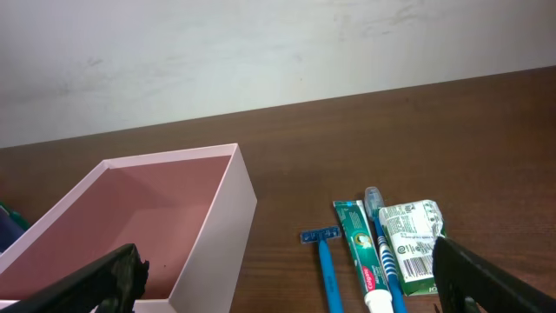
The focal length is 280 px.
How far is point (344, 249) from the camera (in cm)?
28.7
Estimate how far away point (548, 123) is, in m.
0.38
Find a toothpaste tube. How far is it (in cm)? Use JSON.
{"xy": [350, 209], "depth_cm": 31.5}
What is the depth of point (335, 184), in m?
0.38
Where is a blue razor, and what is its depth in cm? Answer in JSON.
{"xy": [311, 236], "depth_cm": 30.2}
